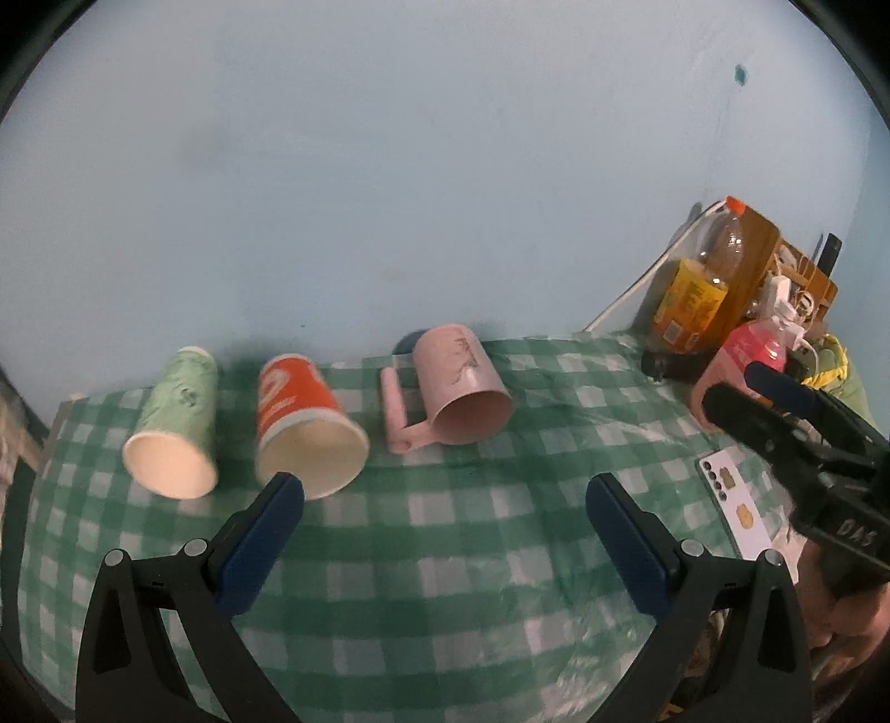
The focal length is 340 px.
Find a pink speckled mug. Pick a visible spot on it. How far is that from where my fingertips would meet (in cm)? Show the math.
Where the fingertips would meet: at (443, 464), depth ≈ 13.1 cm
Pink speckled mug: at (461, 417), depth ≈ 31.0 cm
Forward = object depth − fingertip depth = 31.0 − 13.1 = 17.9 cm
Right of the fingertips ≈ 1.6 cm
Down from the fingertips ≈ 0.4 cm
Distance = √(forward² + right² + down²) = √(17.9² + 1.6² + 0.4²) = 18.0 cm
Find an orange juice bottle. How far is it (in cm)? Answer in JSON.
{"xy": [696, 292], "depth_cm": 36.2}
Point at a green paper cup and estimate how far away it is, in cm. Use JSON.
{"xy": [168, 455], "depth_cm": 22.6}
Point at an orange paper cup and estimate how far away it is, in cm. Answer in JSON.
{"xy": [307, 435], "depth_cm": 23.4}
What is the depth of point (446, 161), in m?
0.25
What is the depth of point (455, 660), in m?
0.18
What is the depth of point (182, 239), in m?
0.22
